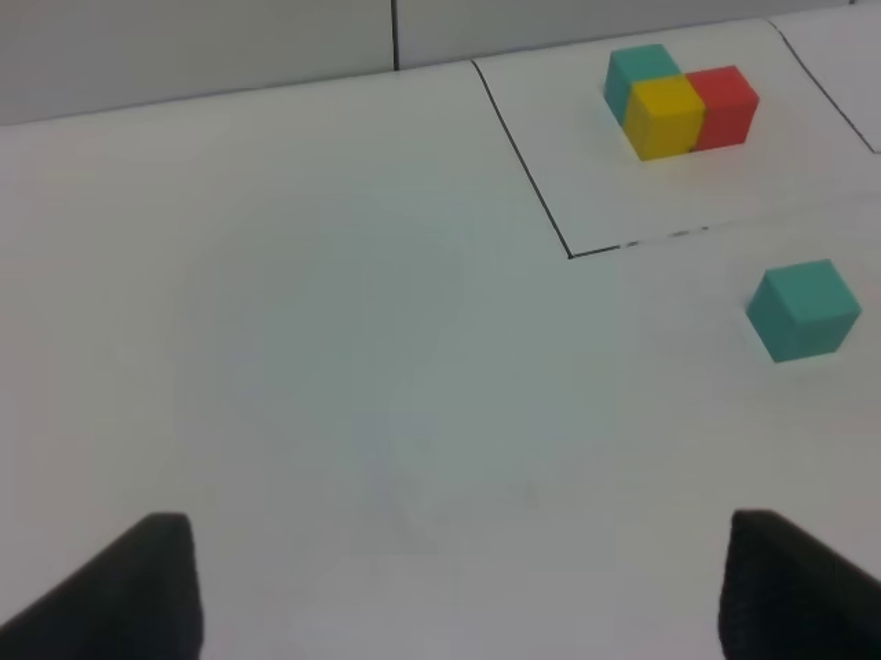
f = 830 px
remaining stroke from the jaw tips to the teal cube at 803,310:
33 cm
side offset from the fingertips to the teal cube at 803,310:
19 cm right
